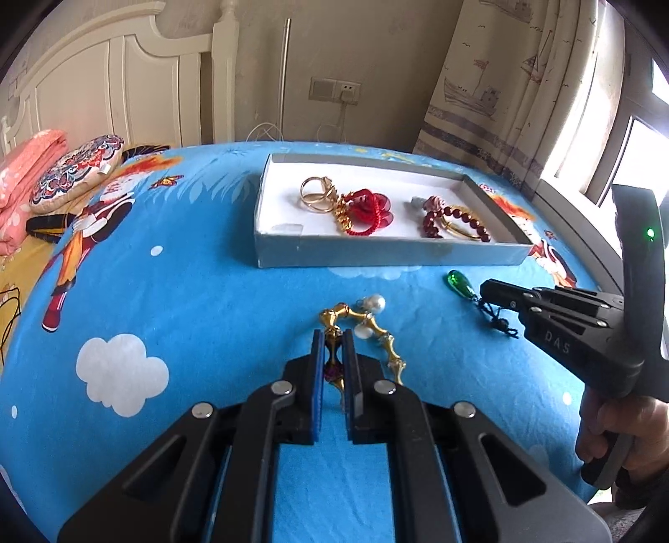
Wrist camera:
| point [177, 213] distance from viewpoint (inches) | 9.4 |
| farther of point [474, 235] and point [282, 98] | point [282, 98] |
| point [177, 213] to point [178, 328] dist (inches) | 5.9 |
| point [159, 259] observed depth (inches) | 7.6 |
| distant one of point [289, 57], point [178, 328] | point [289, 57] |
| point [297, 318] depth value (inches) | 6.8 |
